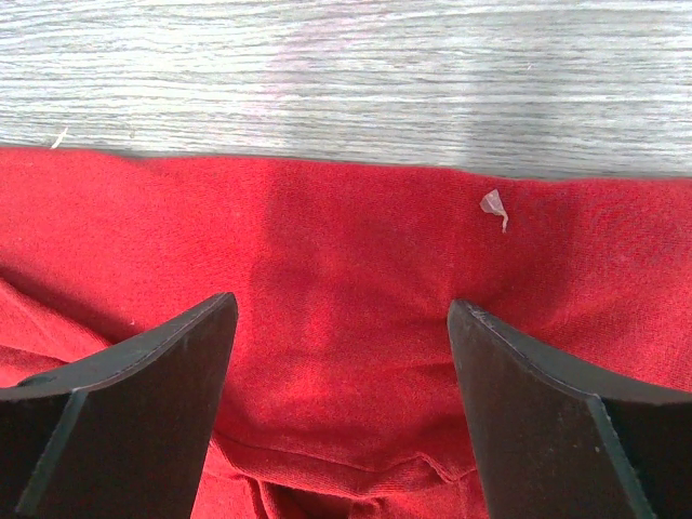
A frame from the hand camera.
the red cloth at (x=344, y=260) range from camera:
15.6 centimetres.
